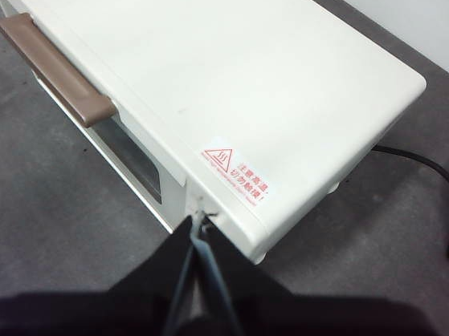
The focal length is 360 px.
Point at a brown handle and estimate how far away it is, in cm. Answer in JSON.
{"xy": [89, 107], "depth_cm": 26.3}
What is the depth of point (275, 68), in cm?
27.5
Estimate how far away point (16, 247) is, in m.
0.396
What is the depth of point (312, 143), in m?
0.245
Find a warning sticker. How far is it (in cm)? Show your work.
Position in the image: (230, 163)
Edge pixels: (209, 144), (265, 200)
Span in the image = √((265 − 209)² + (200 − 144)²) = 79 px
Physical span ≈ 5.1 cm
Distance from the camera = focal length × physical span ÷ span in the image = 360 × 5.1 ÷ 79 = 23.2 cm
